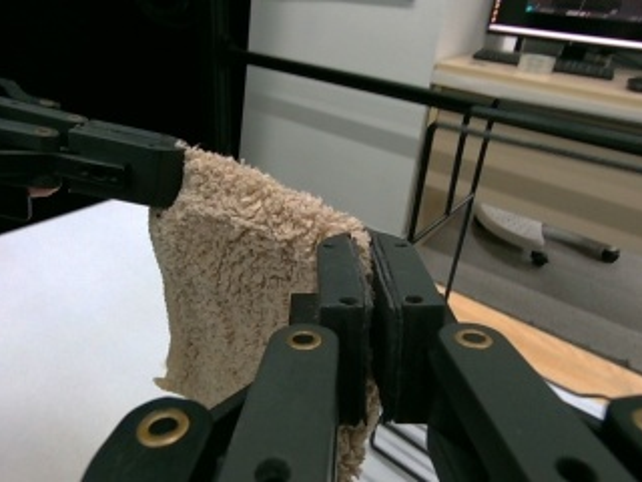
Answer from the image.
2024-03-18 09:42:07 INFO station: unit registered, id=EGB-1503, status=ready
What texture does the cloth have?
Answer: It has a fluffy, looped texture like terry cloth.
checking depth order, the towel seen at (233,272) or point (552,254) nearer the camera?
Answer: The towel seen at (233,272)
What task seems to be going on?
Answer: Two robot arms seem to be handling a cloth together, perhaps to hang it on a rack or fold it.
How far would I have to move to get from the towel seen at (233,272) to point (482,93) in a straight line (m)?
Answer: 1.36 meters
distance camera point (289,61)
Measure in m.
Answer: 1.38 meters
Tell me the distance from the camera to point (586,374). Measure in m.
Answer: 0.46 meters
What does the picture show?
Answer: Two black robot grippers hold a fuzzy beige cloth above a white surface, with a black metal rack and a desk with a monitor behind them.
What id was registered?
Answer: EGB-1503
